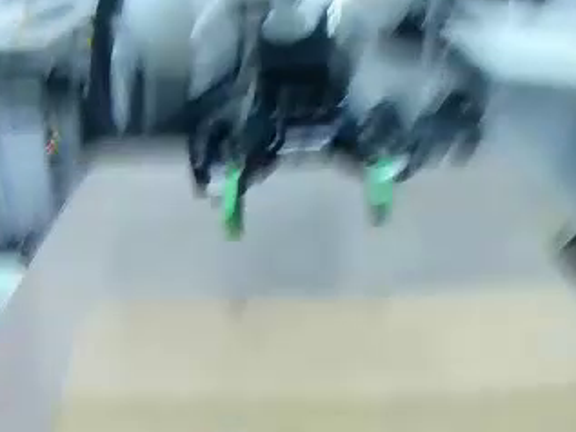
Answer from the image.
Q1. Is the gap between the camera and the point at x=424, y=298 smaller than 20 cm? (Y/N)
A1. N

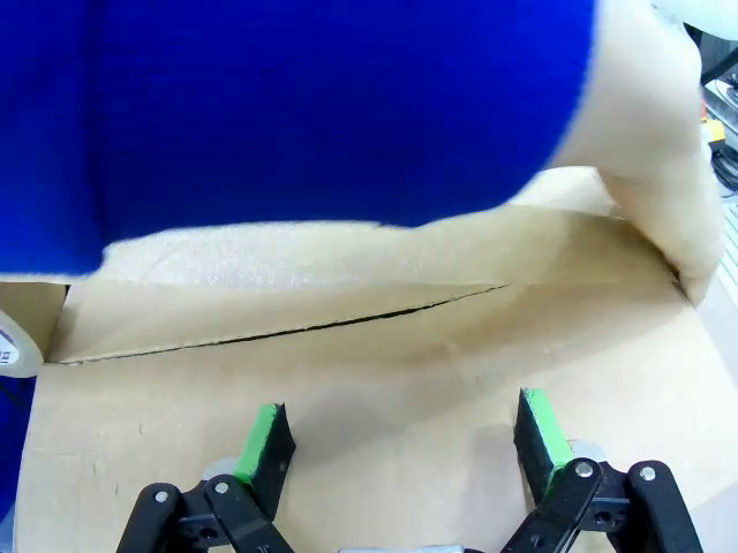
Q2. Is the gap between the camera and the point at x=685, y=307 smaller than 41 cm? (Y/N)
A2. Y

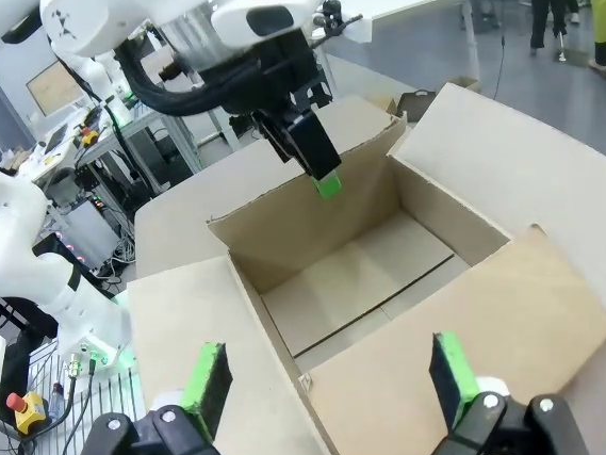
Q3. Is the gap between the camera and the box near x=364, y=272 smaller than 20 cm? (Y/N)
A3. N

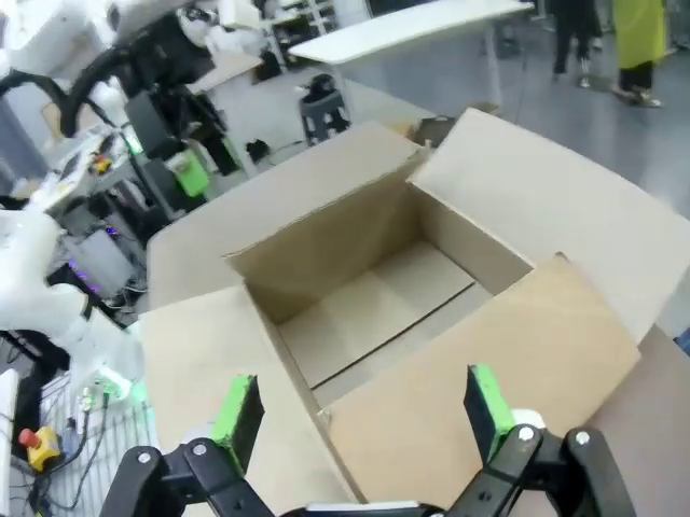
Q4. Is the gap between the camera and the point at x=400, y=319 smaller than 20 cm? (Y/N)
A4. N

